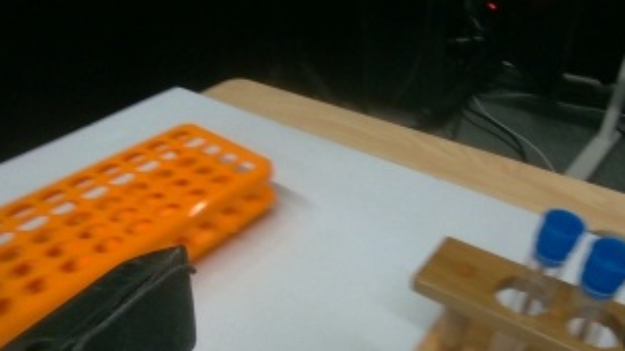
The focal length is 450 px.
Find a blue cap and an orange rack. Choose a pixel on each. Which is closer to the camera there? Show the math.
Blue cap: at (562, 227), depth: about 16.5 cm
Orange rack: at (174, 192), depth: about 32.9 cm
Comparison: 16.5 < 32.9
Closer: blue cap
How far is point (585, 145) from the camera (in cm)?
161.6
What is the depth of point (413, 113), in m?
1.670
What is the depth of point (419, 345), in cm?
25.8
